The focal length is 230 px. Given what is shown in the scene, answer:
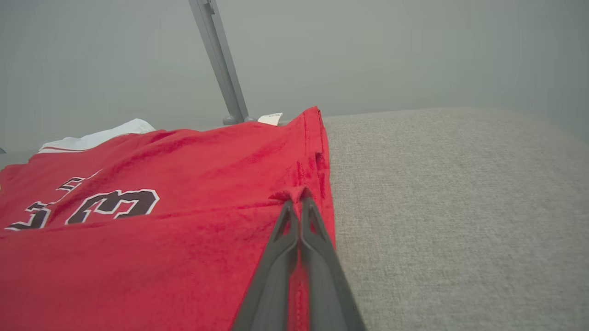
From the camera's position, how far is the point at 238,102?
1.912ft

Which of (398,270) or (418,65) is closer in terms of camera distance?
(398,270)

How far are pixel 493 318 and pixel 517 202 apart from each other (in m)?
0.093

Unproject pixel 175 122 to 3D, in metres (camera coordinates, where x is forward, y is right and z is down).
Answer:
(0.648, -0.343, -0.179)

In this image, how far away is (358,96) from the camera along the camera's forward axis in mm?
522

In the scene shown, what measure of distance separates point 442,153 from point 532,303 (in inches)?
5.12

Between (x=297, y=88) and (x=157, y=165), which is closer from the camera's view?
(x=157, y=165)

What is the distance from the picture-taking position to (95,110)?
0.640 metres

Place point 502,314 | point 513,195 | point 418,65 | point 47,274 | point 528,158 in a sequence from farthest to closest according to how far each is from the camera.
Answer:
point 418,65
point 528,158
point 513,195
point 47,274
point 502,314

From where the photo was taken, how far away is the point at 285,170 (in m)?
0.191

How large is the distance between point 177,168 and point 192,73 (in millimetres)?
443

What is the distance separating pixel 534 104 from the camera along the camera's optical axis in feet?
1.536

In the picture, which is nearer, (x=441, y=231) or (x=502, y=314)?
(x=502, y=314)

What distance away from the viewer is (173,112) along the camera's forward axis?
626mm

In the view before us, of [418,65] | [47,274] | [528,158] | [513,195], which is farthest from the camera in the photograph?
[418,65]

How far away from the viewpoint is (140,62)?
0.541m

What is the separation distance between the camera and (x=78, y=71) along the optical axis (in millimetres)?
565

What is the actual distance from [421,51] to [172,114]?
2.065ft

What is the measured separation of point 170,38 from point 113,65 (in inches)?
7.09

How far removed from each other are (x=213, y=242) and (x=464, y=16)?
55.2cm

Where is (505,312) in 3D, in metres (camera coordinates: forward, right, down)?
(0.106, 0.103, 0.063)

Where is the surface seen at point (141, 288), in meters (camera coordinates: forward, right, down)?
(0.127, -0.087, 0.059)

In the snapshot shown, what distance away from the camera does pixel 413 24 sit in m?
0.413
